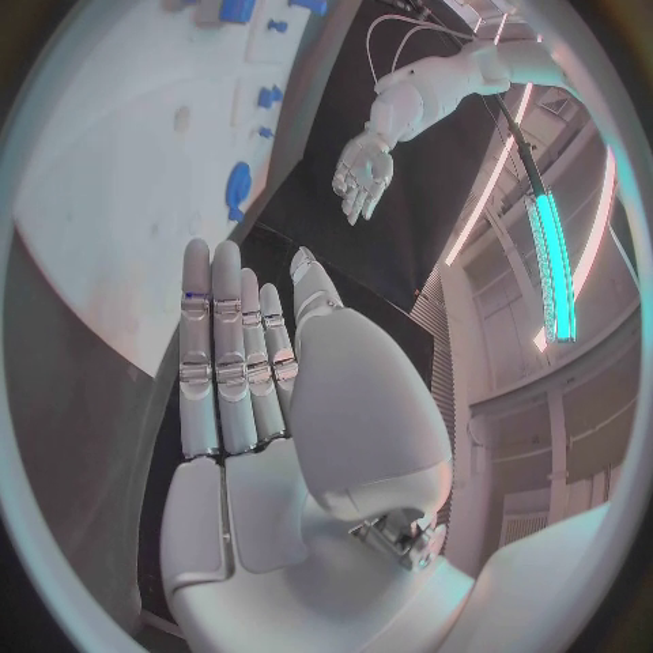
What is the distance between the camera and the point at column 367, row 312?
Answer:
101.8 cm
